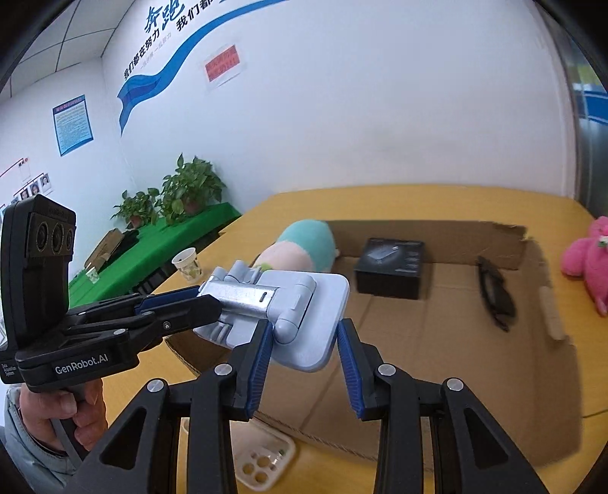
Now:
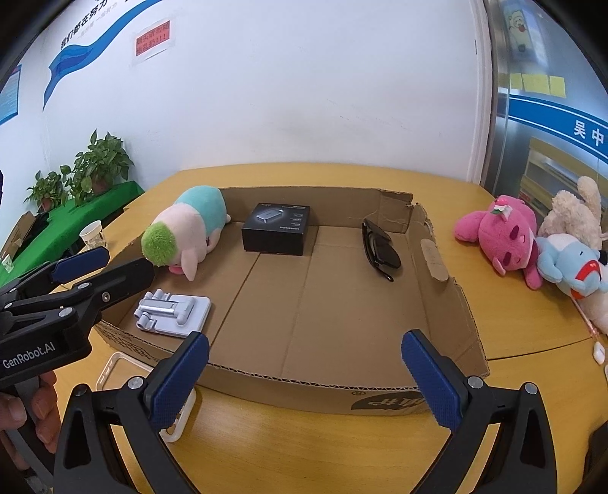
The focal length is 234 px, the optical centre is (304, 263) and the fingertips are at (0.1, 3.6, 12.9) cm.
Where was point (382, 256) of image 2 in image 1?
[498, 303]
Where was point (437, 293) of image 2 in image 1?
[550, 350]
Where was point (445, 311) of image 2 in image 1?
[556, 372]
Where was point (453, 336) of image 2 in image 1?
[558, 401]
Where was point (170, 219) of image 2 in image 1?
[276, 260]
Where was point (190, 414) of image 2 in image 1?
[286, 466]
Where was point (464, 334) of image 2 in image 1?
[572, 401]
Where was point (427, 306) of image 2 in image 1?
[538, 361]
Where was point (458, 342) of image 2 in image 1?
[565, 408]
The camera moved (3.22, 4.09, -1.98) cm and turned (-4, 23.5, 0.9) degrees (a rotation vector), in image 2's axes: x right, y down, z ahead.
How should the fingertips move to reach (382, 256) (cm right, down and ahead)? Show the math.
In image 1: (498, 303)
Lens distortion: too large to triangulate
Depth by eye ≈ 31.5 cm
Right of the camera ≈ 11.0 cm
Down from the camera ≈ -1.0 cm
Offset = (right, down, depth) − fingertips = (11.0, -1.0, 31.5) − (0.1, 3.6, 12.9) = (10.9, -4.6, 18.6) cm
Would the fingertips close on that exact spot? no
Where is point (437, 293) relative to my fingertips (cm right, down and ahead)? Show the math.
In image 1: (550, 350)
Lens distortion: too large to triangulate
Depth by eye ≈ 24.9 cm
Right of the camera ≈ 16.3 cm
Down from the camera ≈ 3.6 cm
Offset = (right, down, depth) − fingertips = (16.3, 3.6, 24.9) − (0.1, 3.6, 12.9) = (16.2, 0.0, 12.0) cm
Would the fingertips close on that exact spot? no
